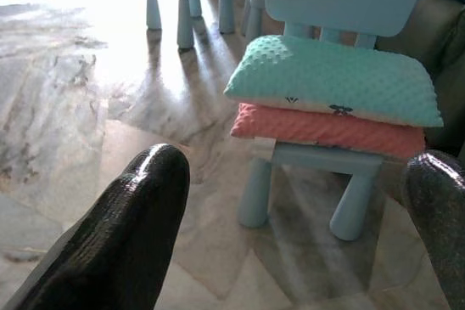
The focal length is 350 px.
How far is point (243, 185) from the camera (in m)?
1.09
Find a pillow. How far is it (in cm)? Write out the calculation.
Location: (285, 71)
Opposite edges: (239, 65), (434, 92)
Size in the image = √((434 − 239)² + (92 − 65)²) = 197 px
Actual size ≈ 42.9 cm
Distance = focal length × actual size ÷ size in the image = 350 × 42.9 ÷ 197 = 76.2 cm
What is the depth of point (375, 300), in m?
0.88
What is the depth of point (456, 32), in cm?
106.7
